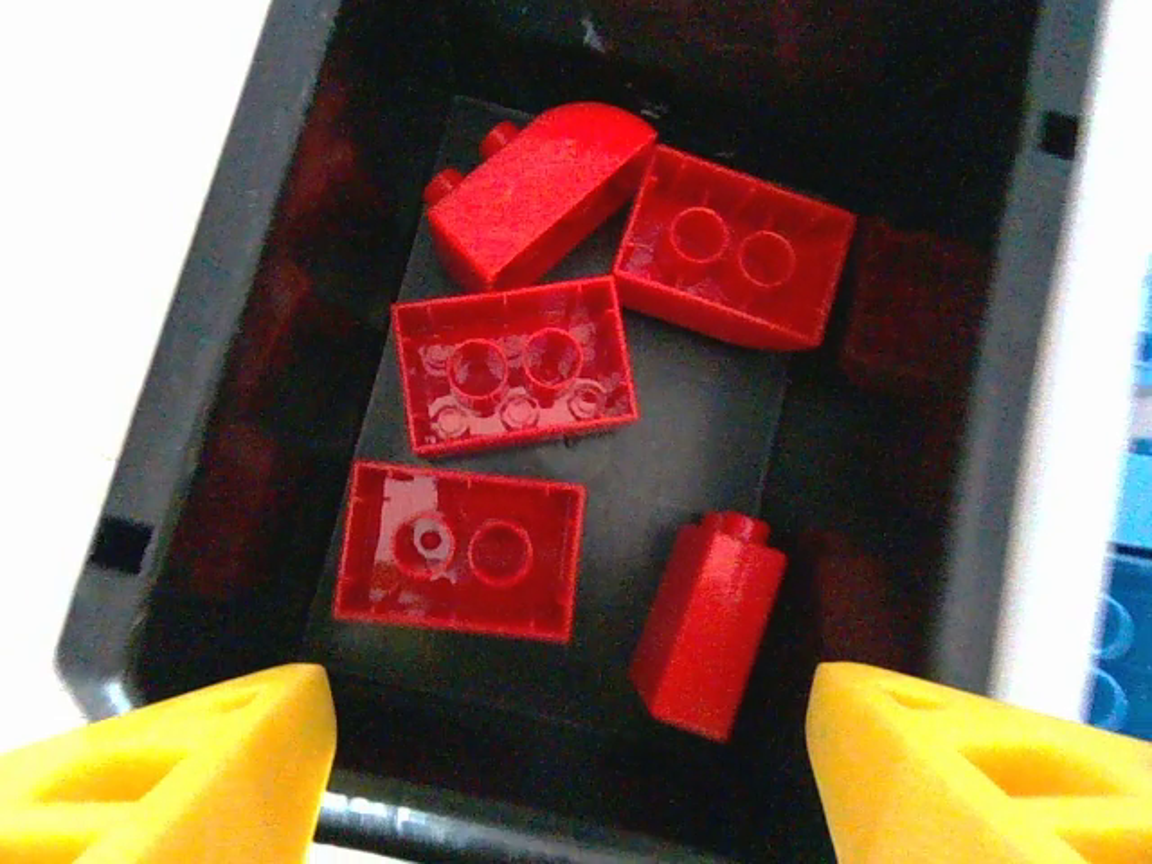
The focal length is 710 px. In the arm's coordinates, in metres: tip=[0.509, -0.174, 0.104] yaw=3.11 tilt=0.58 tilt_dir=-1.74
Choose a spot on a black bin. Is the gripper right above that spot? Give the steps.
Black bin: at (189, 387)
Going straight down, the gripper lands at: (546, 638)
Gap right in the image ≈ -0.051 m
Gap up in the image ≈ 0.041 m
Image right, in the arm's axes = (cos(yaw), sin(yaw)) = (cos(3.11), sin(3.11)) = (-1.000, 0.032)
Image up, in the arm's axes = (-sin(yaw), cos(yaw)) = (-0.032, -1.000)
Move = gap right × image right + gap up × image up = -0.051 × (-1.000, 0.032) + 0.041 × (-0.032, -1.000) = (0.050, -0.043) m
Goal = tip + move = (0.509, -0.174) + (0.050, -0.043) = (0.559, -0.217) m
Distance to move = √(0.050² + (-0.043)²) = 0.066 m
Lined up (within 0.02 m)? 0.066 ≥ 0.02, so no
